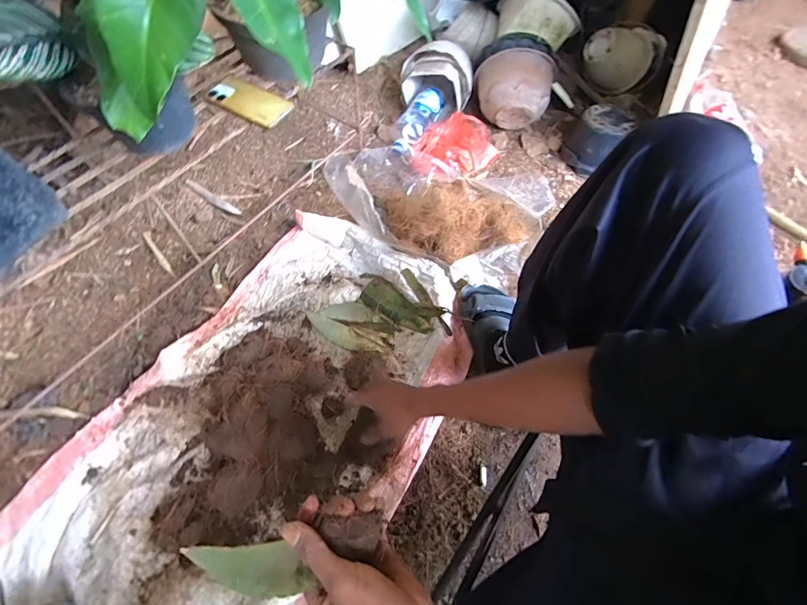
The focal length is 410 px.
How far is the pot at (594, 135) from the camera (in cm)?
102.7
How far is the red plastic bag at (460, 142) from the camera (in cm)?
106.5
